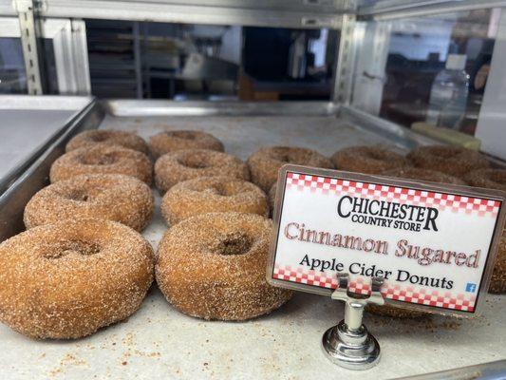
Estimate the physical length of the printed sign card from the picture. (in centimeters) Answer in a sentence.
The true length of the printed sign card, not its pixel size, is 9.8 cm.

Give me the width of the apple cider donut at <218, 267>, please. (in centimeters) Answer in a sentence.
To fit around the apple cider donut at <218, 267>, the fingers should spread 7.0 cm.

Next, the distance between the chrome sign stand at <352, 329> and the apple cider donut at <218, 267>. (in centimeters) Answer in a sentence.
The actual distance between the chrome sign stand at <352, 329> and the apple cider donut at <218, 267> is close to 7.3 cm.

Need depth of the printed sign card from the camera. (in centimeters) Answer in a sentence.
The printed sign card sits 30.8 cm from the camera.

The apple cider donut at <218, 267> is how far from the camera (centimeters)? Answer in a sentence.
The depth of the apple cider donut at <218, 267> is 34.5 cm.

